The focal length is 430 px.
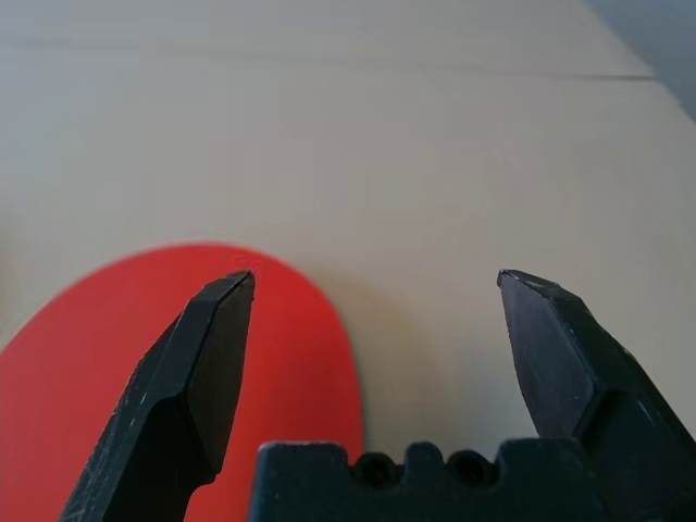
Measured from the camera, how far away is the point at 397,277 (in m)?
0.209

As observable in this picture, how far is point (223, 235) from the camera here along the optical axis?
224mm

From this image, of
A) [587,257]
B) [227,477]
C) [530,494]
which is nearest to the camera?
[530,494]

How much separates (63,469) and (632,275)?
0.846ft

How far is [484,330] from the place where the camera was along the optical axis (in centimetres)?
19.0

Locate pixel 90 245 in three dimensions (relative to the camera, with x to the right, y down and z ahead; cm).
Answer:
(-12.9, -0.8, 21.7)

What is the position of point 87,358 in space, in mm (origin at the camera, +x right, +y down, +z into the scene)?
(-101, 39, 169)

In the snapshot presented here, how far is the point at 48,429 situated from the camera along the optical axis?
5.95 inches

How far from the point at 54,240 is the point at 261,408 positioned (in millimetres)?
149

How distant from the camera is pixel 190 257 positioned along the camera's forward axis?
0.204 meters

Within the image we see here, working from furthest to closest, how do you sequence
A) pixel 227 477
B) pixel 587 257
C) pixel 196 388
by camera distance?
1. pixel 587 257
2. pixel 227 477
3. pixel 196 388

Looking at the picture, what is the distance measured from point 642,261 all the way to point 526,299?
15.5 cm

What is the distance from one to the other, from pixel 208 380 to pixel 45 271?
0.171 meters

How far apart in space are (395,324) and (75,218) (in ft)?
0.590

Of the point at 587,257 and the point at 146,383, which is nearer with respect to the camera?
the point at 146,383

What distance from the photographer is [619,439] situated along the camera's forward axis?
0.076 metres

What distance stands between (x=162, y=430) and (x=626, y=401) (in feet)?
0.264

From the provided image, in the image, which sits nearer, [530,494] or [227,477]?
[530,494]

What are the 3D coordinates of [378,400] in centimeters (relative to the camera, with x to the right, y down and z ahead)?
(1.4, 5.5, 16.7)

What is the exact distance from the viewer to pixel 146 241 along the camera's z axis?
21.9cm

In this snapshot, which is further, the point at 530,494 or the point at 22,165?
the point at 22,165

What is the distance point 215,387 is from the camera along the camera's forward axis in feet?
0.288

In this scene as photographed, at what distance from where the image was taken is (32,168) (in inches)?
10.07
